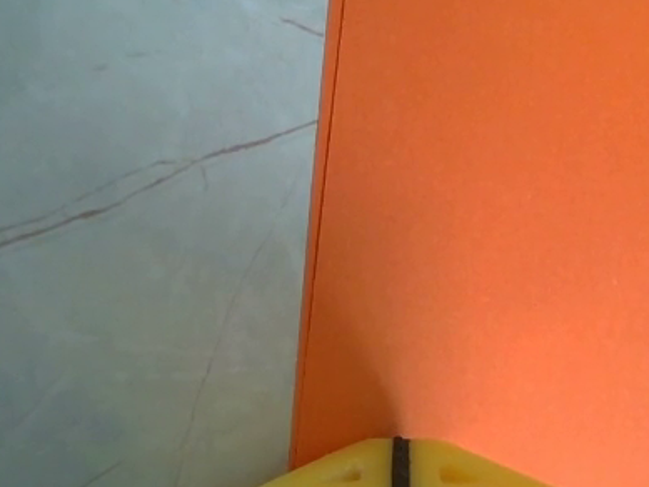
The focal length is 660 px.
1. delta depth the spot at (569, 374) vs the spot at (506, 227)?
2.1 centimetres
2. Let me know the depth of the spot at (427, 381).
9.4 centimetres
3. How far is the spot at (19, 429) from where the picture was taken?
6.5 centimetres
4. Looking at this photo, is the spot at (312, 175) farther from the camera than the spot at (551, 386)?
no
